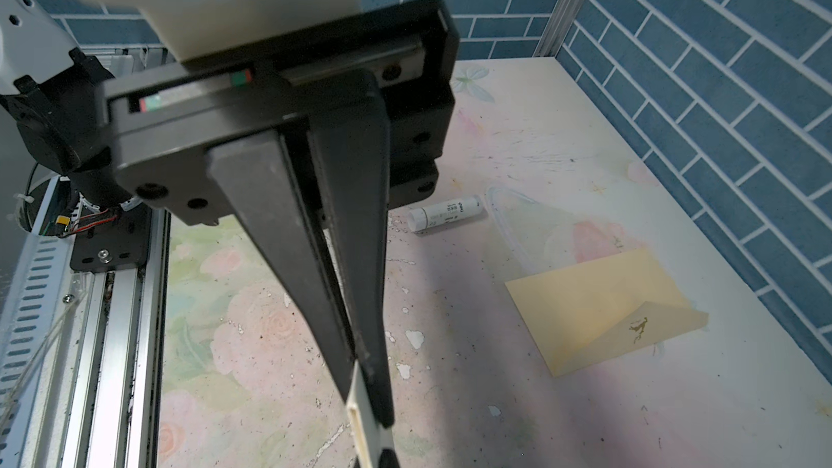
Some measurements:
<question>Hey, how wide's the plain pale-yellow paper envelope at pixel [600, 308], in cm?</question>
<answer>Probably around 11.3 cm.</answer>
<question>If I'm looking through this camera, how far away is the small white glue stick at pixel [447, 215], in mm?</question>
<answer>I'd say 437 mm.</answer>
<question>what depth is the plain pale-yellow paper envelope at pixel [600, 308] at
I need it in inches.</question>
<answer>Depth: 16.4 in.</answer>
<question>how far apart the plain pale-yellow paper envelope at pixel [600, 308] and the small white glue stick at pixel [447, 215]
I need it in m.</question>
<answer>About 0.209 m.</answer>
